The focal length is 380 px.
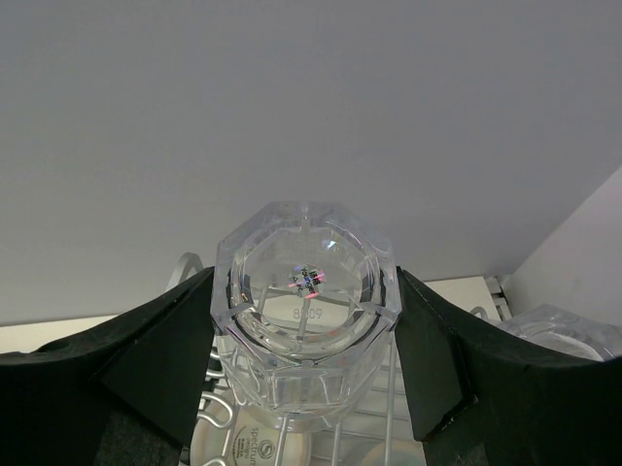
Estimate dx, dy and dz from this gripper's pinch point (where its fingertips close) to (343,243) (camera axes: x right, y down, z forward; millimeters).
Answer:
(15, -14, 1)

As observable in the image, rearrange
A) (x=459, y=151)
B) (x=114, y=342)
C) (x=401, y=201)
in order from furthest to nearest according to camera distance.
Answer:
(x=401, y=201) > (x=459, y=151) > (x=114, y=342)

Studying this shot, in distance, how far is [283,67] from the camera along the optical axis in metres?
0.232

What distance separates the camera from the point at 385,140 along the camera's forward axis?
0.295 m

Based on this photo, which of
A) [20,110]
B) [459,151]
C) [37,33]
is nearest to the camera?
[37,33]

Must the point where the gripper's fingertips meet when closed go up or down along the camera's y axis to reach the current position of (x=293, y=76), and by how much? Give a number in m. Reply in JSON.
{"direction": "up", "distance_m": 0.116}

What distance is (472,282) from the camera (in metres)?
0.529

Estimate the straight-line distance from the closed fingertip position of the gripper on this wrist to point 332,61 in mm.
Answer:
150

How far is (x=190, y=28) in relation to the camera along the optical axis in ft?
0.676

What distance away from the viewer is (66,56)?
0.210 m

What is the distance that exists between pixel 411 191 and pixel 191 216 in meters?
0.201

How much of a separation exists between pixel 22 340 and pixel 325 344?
0.498 m

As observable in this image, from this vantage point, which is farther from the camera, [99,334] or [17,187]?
[17,187]

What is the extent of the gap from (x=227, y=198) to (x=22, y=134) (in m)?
0.146

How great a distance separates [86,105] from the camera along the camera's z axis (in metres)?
0.237

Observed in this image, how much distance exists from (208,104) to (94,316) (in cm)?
36.7

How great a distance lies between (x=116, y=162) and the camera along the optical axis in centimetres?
27.8

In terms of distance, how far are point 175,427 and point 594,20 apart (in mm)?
306

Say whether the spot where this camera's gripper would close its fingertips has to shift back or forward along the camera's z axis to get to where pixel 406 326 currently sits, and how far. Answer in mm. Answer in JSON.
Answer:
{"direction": "back", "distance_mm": 22}

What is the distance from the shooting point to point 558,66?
0.843 ft

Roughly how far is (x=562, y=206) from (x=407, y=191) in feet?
0.619

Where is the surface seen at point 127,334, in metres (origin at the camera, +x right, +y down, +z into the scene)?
(-0.042, 0.023, 0.084)

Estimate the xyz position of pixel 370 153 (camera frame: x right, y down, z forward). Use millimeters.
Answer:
(41, -62, 305)

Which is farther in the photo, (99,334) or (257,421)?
(257,421)

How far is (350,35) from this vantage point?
0.221 metres

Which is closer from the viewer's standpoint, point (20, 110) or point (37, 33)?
point (37, 33)

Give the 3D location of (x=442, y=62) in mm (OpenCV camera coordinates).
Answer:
(80, -109, 244)
